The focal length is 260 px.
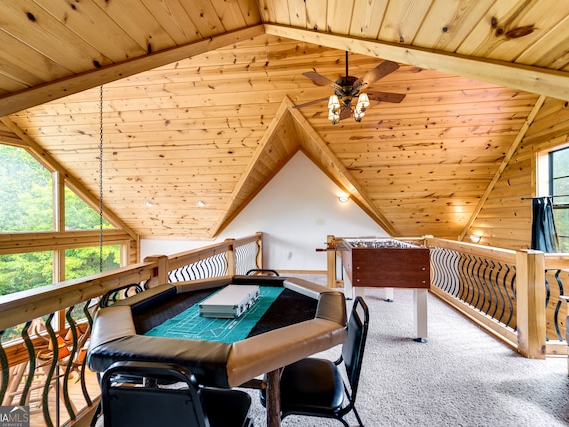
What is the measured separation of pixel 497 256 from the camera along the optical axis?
2.69 m

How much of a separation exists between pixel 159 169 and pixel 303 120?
2630 mm

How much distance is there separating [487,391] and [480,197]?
365cm

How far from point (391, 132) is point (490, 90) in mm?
1175

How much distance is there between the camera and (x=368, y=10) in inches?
55.4

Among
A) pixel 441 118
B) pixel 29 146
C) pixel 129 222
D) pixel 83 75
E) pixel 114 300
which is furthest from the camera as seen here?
pixel 129 222

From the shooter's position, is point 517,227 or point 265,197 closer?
point 517,227

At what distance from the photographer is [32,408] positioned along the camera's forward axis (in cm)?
391

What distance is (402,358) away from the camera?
2.35 m

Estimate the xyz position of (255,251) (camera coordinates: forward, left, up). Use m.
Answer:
(5.82, 0.64, -0.85)

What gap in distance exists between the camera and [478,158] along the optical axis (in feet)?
13.1

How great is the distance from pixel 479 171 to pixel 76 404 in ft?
23.6

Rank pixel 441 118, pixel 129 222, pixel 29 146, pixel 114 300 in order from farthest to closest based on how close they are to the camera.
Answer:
1. pixel 129 222
2. pixel 29 146
3. pixel 441 118
4. pixel 114 300

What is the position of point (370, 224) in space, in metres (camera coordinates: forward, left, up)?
(5.69, -1.89, -0.24)

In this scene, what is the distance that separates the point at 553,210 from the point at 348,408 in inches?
165

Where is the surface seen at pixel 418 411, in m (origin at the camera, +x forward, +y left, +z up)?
(1.73, -0.89, -1.32)

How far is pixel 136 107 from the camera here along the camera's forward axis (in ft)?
11.9

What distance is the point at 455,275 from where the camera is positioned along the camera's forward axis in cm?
456

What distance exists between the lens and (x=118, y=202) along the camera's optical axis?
5510 mm

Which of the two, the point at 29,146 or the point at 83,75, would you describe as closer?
the point at 83,75

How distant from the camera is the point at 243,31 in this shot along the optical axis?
2001mm

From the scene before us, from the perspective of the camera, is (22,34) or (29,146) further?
(29,146)

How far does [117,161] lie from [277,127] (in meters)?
2.84
